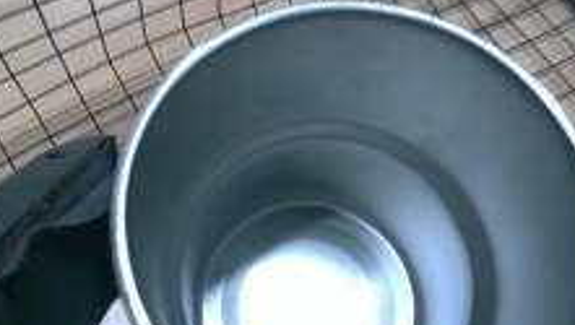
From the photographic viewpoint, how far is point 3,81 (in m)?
0.174

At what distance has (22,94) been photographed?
0.184m

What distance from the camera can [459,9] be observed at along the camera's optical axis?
0.218m

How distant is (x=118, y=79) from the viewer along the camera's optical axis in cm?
18.9

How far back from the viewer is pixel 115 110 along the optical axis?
185mm

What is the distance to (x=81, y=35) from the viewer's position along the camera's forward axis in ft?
0.640

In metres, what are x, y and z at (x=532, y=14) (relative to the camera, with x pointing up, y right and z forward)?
(0.059, 0.098, 0.221)

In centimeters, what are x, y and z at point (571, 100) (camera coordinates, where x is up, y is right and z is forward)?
(2.3, 10.6, 20.5)

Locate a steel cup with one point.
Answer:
(360, 240)

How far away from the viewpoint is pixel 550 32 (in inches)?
8.58

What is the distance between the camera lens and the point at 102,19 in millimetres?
198
